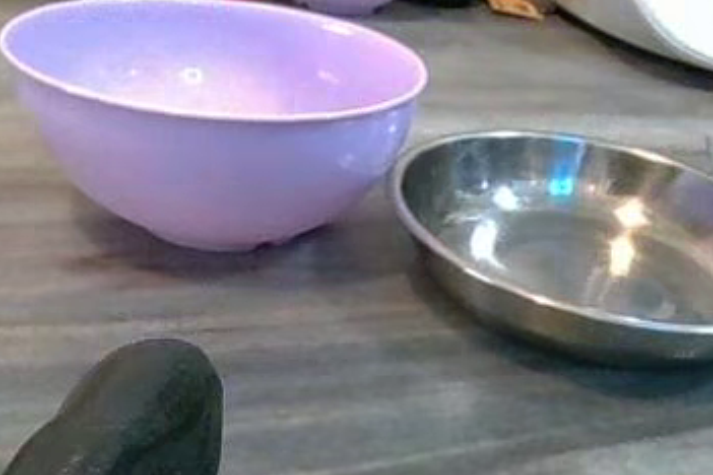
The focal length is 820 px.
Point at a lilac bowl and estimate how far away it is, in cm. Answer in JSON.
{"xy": [228, 124], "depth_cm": 23.4}
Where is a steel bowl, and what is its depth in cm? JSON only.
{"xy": [612, 254], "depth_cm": 33.3}
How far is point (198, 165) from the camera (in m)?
0.25
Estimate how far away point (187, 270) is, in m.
0.29
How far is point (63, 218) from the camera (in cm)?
30.6
